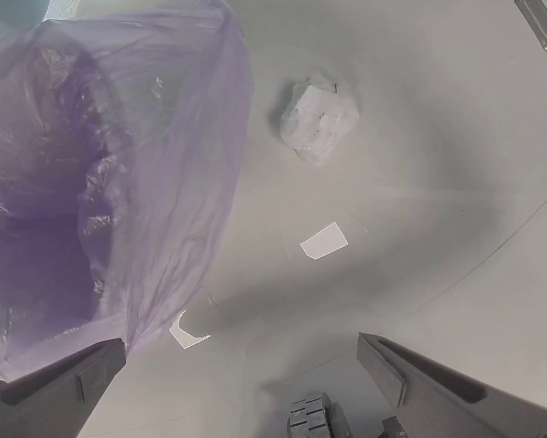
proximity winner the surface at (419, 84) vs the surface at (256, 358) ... the surface at (419, 84)
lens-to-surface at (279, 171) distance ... 33.7cm
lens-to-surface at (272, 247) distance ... 35.0cm
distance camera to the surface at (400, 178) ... 33.5cm
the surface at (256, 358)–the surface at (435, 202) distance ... 35.8cm
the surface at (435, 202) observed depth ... 33.8cm
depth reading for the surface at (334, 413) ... 32.9cm
